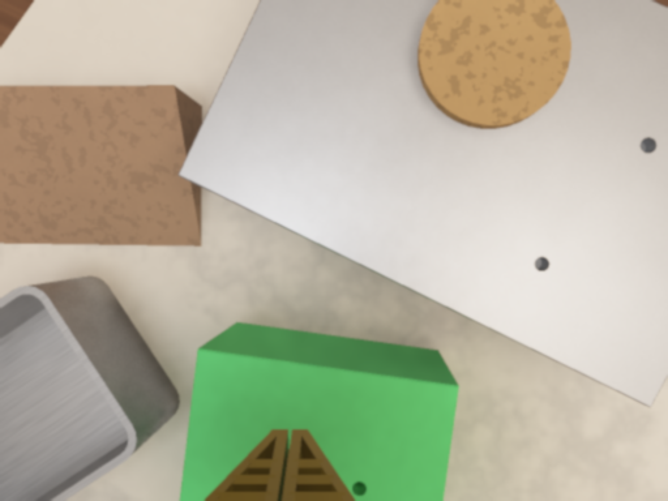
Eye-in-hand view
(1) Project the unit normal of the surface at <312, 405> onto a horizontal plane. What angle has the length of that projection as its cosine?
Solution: 90 degrees
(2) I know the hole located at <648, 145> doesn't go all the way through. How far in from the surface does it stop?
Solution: 0.006m
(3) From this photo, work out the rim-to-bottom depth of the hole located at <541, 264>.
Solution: 0.008m
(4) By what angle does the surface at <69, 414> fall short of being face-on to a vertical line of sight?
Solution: 0 degrees
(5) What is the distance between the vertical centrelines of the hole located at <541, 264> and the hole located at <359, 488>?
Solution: 0.083m
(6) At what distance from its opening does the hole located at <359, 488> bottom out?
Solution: 0.007m
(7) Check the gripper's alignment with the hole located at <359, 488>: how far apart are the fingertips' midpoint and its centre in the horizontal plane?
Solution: 0.032m
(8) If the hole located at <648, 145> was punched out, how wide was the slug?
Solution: 0.005m
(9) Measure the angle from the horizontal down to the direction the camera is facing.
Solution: 86 degrees
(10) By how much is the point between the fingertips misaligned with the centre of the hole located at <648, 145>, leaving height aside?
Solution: 0.116m
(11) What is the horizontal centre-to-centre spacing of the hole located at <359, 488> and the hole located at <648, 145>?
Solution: 0.127m
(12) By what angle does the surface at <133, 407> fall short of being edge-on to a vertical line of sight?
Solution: 0 degrees
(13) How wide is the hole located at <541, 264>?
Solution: 0.004m
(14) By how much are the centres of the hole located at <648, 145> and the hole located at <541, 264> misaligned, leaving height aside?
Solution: 0.044m
